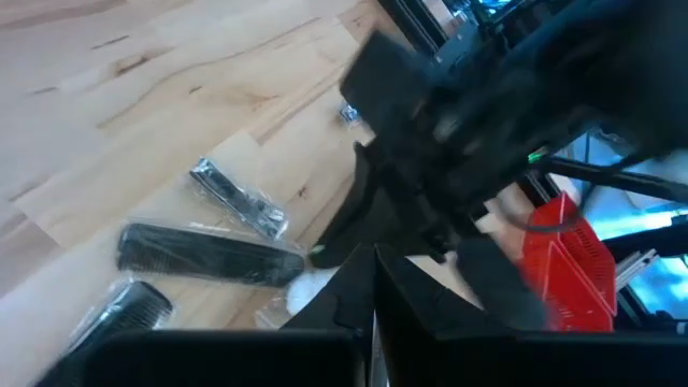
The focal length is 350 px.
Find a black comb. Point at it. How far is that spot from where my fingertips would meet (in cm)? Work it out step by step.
Where the fingertips would meet: at (378, 257), depth ≈ 11.0 cm
Black comb: at (163, 251), depth ≈ 22.2 cm
Ahead = object depth − fingertip depth = 22.2 − 11.0 = 11.2 cm
Right of the fingertips ≈ -12.7 cm
Down from the fingertips ≈ 1.6 cm
Distance = √(ahead² + right² + down²) = √(11.2² + (-12.7)² + 1.6²) = 17.0 cm
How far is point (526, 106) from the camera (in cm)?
15.1
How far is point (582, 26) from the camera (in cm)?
12.2
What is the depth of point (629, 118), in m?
0.115
